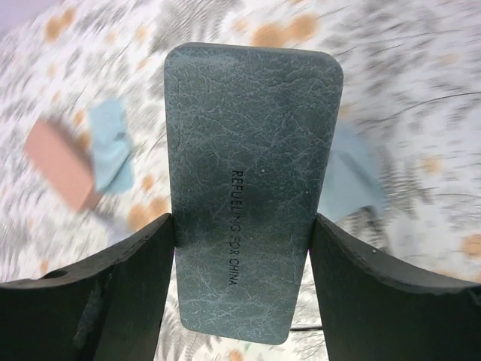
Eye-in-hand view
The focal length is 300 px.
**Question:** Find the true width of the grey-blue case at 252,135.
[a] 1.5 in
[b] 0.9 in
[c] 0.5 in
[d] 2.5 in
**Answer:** [d] 2.5 in

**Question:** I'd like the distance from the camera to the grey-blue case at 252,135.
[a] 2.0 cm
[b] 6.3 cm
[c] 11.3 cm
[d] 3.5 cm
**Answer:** [c] 11.3 cm

